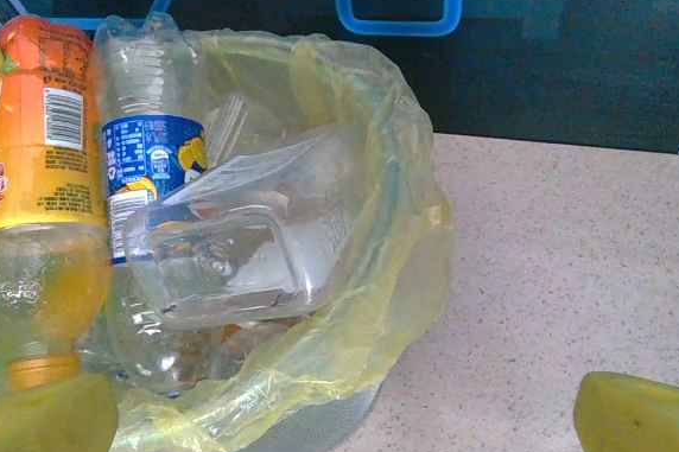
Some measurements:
<question>I'm aiming for the white label at (64, 106): left or right from here?</question>
<answer>left</answer>
<question>Are my fingertips within 0.4 m of the orange juice bottle at (40, 237)? Yes or no?</question>
<answer>yes</answer>
<question>Up or down, in the image from the gripper's camera, to point the fingers at the white label at (64, 106)?</question>
<answer>up</answer>
<question>How much reach is still needed along the approach axis to get level with the white label at (64, 106) in m?</question>
<answer>0.182 m</answer>
